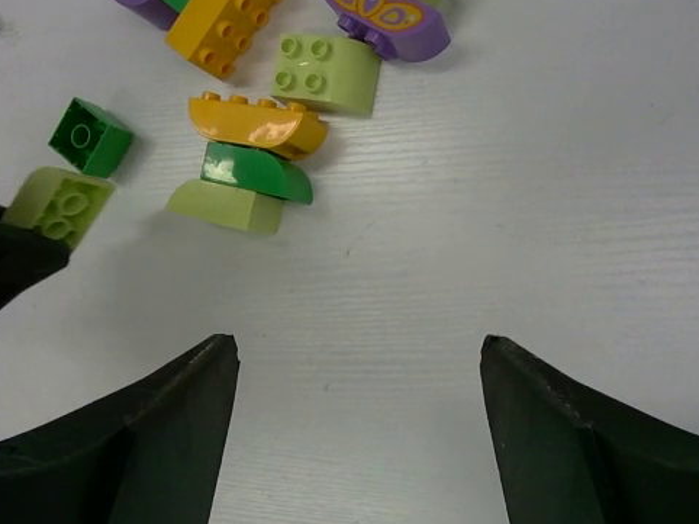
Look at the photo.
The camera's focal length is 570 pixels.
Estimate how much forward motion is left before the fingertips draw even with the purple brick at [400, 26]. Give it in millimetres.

159

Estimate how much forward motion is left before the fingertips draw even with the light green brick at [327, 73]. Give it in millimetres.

164

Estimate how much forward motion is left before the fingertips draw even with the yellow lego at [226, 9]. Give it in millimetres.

193

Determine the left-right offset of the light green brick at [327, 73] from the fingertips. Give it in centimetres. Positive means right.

-1.5

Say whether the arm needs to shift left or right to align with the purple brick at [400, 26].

right

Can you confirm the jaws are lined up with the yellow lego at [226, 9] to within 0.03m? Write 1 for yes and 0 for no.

0

